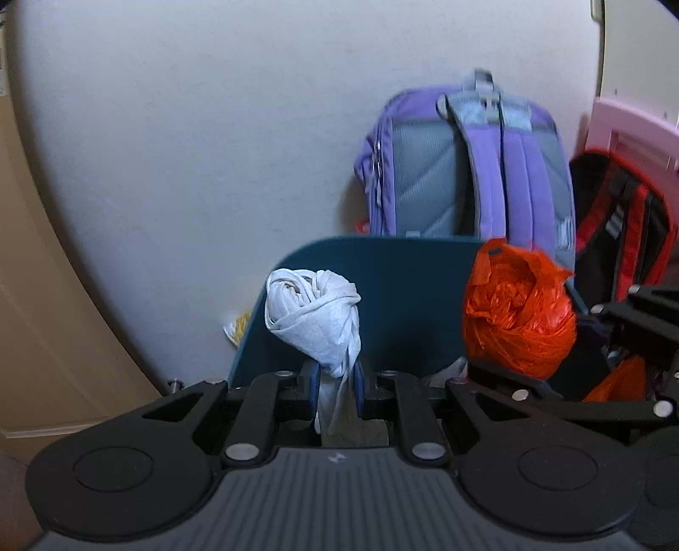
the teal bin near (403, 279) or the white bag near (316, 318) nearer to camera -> Pretty sure it's the white bag.
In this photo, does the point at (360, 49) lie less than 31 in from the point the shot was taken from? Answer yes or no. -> Yes
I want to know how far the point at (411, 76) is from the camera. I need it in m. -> It's roughly 0.376 m from the lens.
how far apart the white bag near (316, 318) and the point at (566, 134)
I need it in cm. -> Roughly 62.9 cm.
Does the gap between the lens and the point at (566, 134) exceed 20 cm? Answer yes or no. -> Yes
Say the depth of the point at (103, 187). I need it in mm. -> Looks like 396 mm.
